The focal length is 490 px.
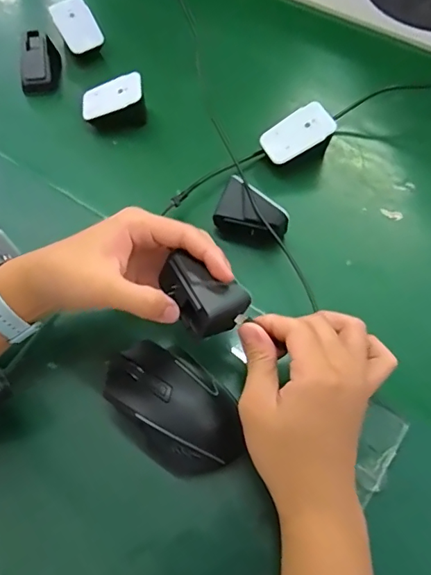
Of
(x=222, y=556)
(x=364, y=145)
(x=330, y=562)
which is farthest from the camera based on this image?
(x=364, y=145)

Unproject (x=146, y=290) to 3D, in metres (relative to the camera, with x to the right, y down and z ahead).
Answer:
(-0.048, 0.003, 0.333)

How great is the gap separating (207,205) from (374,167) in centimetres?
17.6

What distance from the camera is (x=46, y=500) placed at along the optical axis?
0.384 meters

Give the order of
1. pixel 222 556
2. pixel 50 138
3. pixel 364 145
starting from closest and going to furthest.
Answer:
1. pixel 222 556
2. pixel 364 145
3. pixel 50 138

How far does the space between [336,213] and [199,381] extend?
0.782 feet

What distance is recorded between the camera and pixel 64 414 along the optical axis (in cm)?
40.5

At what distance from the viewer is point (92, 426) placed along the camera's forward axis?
40.4 cm

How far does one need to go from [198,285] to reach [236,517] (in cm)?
18.3

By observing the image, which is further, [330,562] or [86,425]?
[86,425]

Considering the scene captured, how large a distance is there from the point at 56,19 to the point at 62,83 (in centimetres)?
7.7

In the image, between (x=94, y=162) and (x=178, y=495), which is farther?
(x=94, y=162)

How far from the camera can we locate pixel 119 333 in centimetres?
42.2

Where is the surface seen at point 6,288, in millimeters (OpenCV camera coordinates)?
(-156, 1, 354)

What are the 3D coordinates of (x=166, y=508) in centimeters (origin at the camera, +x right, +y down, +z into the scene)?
(-3.9, 17.9, 38.1)

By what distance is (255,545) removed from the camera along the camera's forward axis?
353 mm

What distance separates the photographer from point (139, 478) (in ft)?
1.284

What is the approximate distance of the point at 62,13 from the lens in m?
0.580

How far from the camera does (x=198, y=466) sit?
362 mm

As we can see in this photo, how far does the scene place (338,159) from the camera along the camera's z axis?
0.525 m

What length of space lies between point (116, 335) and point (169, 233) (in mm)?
125

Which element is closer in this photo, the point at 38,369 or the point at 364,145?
the point at 38,369

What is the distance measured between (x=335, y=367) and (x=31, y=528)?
0.902ft
